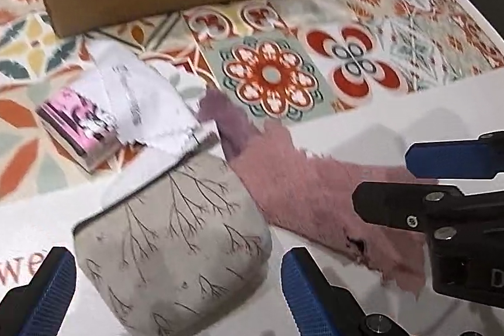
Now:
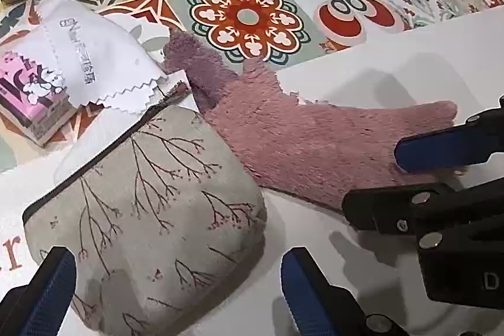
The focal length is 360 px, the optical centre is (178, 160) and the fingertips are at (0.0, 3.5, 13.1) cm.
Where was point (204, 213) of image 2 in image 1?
[224, 240]
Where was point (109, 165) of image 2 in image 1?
[150, 196]
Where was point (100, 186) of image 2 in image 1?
[142, 212]
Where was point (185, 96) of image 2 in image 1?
[215, 145]
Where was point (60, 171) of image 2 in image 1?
[107, 196]
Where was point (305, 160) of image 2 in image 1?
[307, 205]
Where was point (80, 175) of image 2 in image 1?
[125, 202]
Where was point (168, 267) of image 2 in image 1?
[193, 280]
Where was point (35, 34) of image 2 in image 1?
[90, 75]
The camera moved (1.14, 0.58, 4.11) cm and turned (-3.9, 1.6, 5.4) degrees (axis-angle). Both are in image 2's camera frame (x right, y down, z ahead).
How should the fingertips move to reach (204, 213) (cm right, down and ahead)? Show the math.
Same point in image 1: (224, 240)
Lens distortion: too large to triangulate
Estimated depth: about 14.2 cm
Right of the camera = (x - centre x) * depth / focal length = (204 - 178) * 14.2 / 360 = 1.0 cm
Down from the camera = (y - centre y) * depth / focal length = (213 - 160) * 14.2 / 360 = 2.1 cm
Offset = (right, down, depth) - fingertips = (1.0, 2.1, 14.2) - (0.0, 3.5, 13.1) = (1.0, -1.4, 1.1) cm
Is that point where the fingertips would close? maybe
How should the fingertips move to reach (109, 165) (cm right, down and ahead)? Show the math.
Same point in image 1: (150, 196)
Lens distortion: small
Without the rotation = (150, 196) rotated by (3.9, -1.6, -5.4) degrees = (142, 174)
Disparity in x = 142 - 109 = 33 px
Pixels from centre = 142 - 178 = -36 px
Depth = (focal length * move right - pixels from centre * move ahead) / disparity = (360 * 1.14 - (-36) * 4.11) / 33 = (410.4 - (-147.96)) / 33 = 558.36 / 33 = 16.9 cm
Right of the camera = (x - centre x) * depth / focal length = (109 - 178) * 16.9 / 360 = -3.2 cm
Down from the camera = (y - centre y) * depth / focal length = (165 - 160) * 16.9 / 360 = 0.2 cm
Offset = (right, down, depth) - fingertips = (-3.2, 0.2, 16.9) - (0.0, 3.5, 13.1) = (-3.2, -3.3, 3.8) cm
Is that point where the fingertips would close? no
